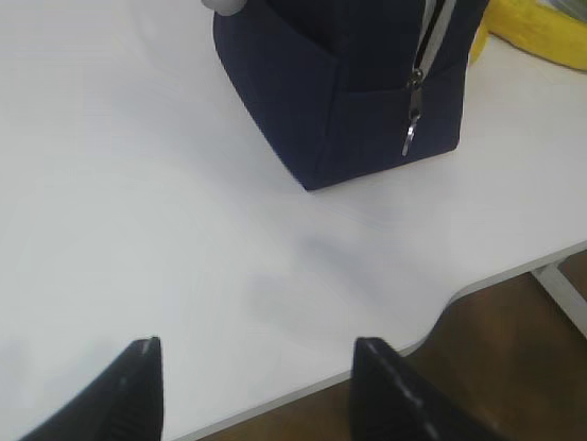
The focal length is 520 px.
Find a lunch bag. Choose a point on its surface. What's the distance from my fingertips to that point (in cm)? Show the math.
Where the fingertips would meet: at (257, 375), depth ≈ 12.0 cm
Lunch bag: at (349, 85), depth ≈ 34.3 cm
Forward = object depth - fingertip depth = 34.3 - 12.0 = 22.3 cm
Right of the fingertips ≈ 6.5 cm
Down from the fingertips ≈ -13.1 cm
Distance = √(forward² + right² + down²) = √(22.3² + 6.5² + (-13.1)²) = 26.7 cm
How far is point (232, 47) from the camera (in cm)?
45.4
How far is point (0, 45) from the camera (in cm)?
54.8
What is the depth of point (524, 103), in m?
0.481
